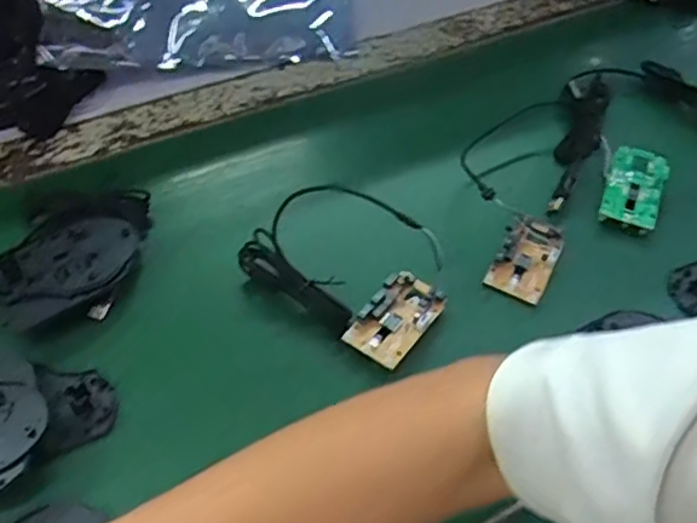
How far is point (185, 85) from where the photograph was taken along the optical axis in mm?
677

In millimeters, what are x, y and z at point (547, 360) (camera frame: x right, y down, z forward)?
(86, 43, 300)

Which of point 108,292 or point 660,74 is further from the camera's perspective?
point 660,74

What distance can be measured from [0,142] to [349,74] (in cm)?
33.2

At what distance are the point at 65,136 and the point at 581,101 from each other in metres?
0.477

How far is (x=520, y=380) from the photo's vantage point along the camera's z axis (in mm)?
302

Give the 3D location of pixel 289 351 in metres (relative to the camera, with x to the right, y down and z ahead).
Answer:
(-0.043, 0.066, 0.503)

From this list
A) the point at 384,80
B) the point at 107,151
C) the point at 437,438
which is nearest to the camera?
the point at 437,438

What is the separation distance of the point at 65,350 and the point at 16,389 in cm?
4.2

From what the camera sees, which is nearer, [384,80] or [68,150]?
[68,150]

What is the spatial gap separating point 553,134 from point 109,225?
1.286ft

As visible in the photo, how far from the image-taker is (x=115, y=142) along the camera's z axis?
0.621 m

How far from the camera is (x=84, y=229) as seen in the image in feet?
1.809

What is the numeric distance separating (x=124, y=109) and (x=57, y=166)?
8.7cm

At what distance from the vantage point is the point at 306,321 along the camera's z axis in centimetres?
51.0

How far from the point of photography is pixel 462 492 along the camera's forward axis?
12.65 inches

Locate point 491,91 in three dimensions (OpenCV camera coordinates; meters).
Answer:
(0.159, -0.189, 0.766)

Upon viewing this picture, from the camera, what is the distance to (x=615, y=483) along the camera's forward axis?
10.70 inches

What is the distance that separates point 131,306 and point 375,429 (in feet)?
0.907

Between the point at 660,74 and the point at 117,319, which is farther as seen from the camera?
the point at 660,74

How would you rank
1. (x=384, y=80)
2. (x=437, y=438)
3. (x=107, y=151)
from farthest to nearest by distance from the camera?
1. (x=384, y=80)
2. (x=107, y=151)
3. (x=437, y=438)

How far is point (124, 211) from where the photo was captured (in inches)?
22.25

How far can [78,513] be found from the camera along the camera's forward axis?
1.414 ft
